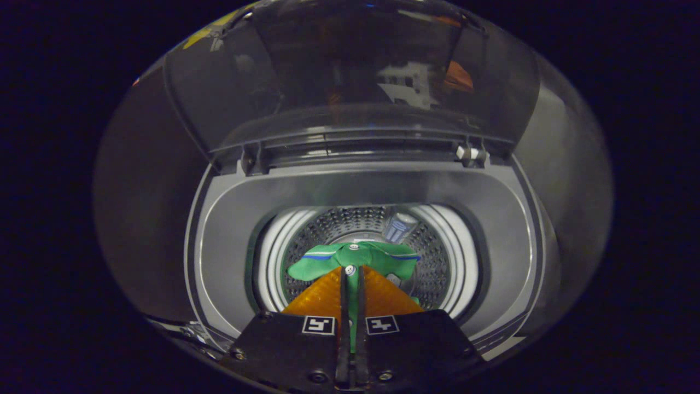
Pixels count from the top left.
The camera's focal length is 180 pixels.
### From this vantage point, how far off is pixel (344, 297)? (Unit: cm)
~9.1 cm.

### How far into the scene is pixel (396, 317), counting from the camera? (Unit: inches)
~2.5 in.

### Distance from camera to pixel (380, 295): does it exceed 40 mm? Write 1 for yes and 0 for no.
1

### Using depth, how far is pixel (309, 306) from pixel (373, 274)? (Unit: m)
~0.060 m.

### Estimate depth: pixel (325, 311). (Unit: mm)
~77 mm.

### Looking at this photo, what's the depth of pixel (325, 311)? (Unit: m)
~0.076 m.

